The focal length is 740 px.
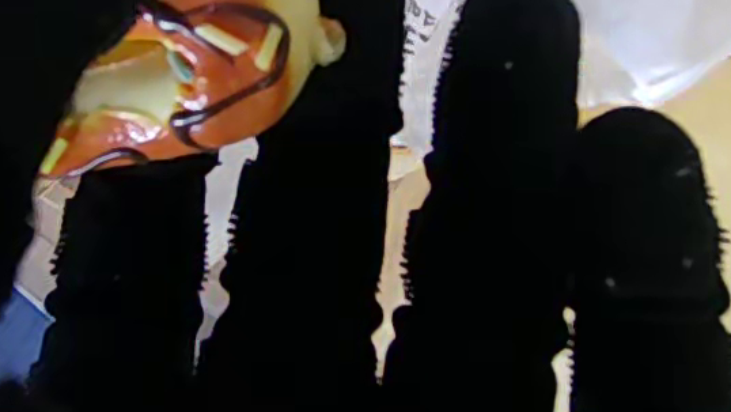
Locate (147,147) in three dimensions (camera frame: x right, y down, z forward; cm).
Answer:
(-3.1, -0.8, 10.3)

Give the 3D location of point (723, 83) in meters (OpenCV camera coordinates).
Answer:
(0.184, -0.066, 0.420)

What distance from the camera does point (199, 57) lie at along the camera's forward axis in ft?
0.315

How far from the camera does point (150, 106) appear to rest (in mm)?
99

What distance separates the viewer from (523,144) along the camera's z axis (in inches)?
4.42

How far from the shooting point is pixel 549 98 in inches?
4.41

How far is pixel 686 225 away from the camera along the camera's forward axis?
0.380ft

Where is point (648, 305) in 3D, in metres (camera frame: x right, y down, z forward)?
(0.040, 0.014, 0.118)

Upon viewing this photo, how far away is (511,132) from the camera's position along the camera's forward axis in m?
0.112

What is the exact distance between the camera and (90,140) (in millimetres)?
101

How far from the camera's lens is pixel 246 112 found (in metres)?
0.102

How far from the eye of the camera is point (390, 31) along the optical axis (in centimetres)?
11.4
